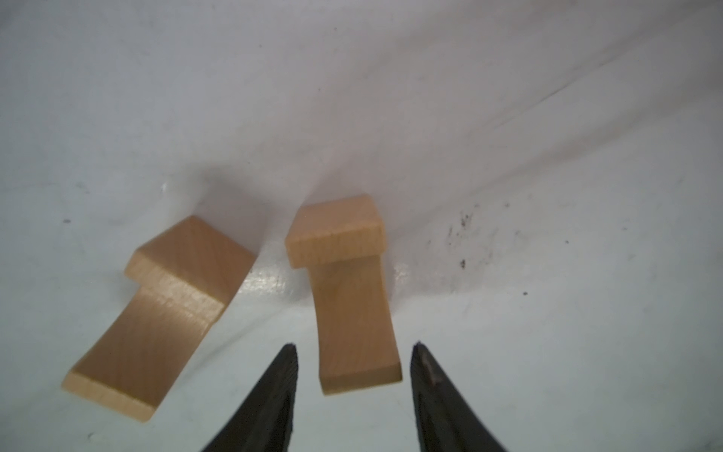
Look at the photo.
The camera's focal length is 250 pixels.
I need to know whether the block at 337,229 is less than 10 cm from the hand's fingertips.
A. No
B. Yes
B. Yes

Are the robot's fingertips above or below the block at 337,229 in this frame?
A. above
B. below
B. below

